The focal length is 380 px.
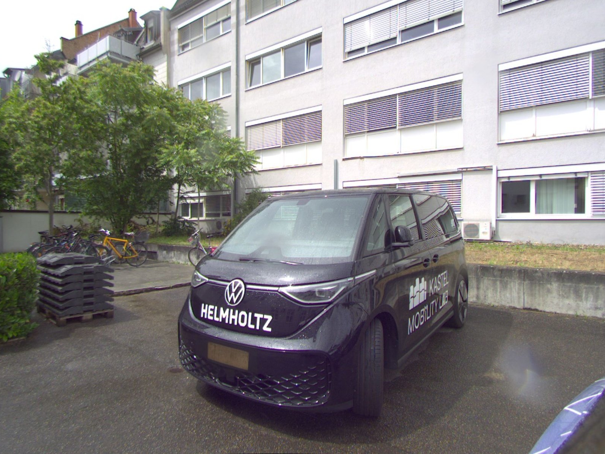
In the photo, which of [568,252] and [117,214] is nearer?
[568,252]

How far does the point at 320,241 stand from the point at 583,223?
358 inches

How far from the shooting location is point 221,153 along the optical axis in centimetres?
1290

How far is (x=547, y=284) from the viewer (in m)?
6.43

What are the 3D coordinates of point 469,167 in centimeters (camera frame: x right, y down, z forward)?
(517, -177, 1210)

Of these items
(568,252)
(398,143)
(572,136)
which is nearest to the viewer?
(568,252)

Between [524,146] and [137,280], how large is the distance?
11.2 m

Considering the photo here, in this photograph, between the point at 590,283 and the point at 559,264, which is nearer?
the point at 590,283

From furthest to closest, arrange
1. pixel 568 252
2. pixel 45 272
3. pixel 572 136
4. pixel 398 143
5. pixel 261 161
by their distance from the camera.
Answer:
pixel 261 161, pixel 398 143, pixel 572 136, pixel 568 252, pixel 45 272

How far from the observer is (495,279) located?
6844 millimetres

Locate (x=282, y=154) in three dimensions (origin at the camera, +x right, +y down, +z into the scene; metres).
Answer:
(-0.91, -3.08, 16.55)

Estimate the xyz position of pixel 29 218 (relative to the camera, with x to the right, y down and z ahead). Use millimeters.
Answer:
(-11836, -353, 15436)

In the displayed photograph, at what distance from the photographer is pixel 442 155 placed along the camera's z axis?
12.6m

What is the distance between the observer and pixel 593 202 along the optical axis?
10.6 metres

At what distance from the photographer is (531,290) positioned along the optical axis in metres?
6.57

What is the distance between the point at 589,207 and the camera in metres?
10.7

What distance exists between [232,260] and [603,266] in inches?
247

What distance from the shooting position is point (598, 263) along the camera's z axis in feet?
22.6

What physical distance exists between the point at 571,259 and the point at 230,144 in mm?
11303

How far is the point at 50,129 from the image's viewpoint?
39.2 feet

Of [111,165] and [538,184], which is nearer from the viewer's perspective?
[538,184]

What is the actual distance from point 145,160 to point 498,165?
1199cm

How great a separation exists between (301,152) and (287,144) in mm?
796
